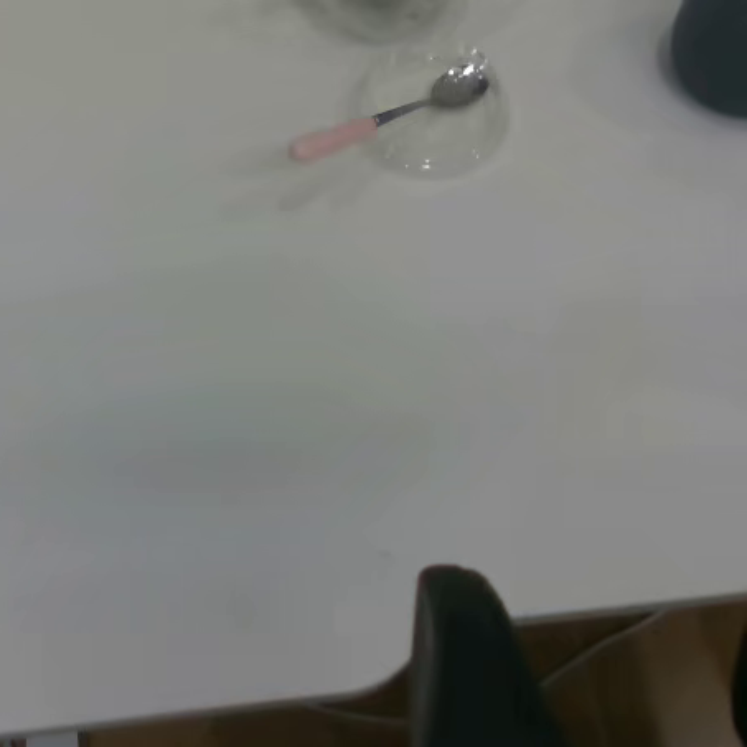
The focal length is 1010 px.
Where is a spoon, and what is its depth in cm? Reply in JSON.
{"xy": [462, 83], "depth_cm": 58.7}
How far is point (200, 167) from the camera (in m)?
0.572
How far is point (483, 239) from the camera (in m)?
0.547
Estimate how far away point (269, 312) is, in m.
0.532
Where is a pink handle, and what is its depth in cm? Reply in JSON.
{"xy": [320, 144], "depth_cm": 57.4}
